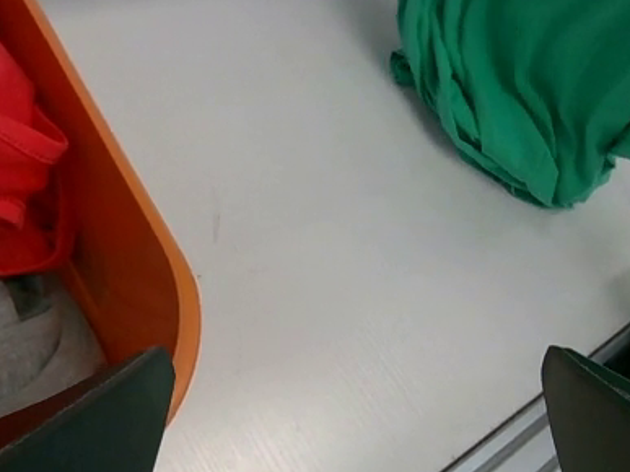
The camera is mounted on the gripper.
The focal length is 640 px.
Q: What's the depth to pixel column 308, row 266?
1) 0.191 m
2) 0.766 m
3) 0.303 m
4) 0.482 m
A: 4
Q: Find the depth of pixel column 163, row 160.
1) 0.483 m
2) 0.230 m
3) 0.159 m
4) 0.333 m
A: 1
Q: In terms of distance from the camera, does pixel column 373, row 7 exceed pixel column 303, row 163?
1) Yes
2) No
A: 1
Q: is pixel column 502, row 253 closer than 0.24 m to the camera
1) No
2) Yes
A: 1
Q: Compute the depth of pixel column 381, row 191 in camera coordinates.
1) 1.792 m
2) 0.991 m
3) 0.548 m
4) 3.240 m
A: 3
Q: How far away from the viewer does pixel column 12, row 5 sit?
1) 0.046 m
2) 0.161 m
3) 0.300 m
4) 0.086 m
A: 3
